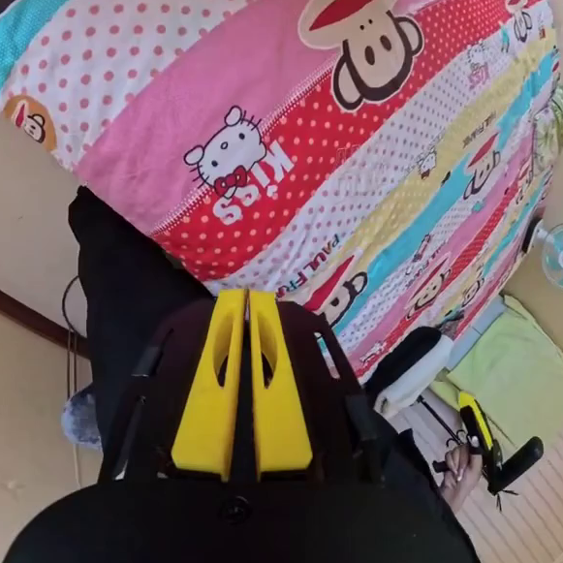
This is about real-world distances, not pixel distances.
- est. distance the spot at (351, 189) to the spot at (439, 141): 225 mm
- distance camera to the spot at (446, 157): 433 mm
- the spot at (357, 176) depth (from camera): 342 mm
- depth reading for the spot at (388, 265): 513 mm
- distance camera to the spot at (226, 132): 230 mm
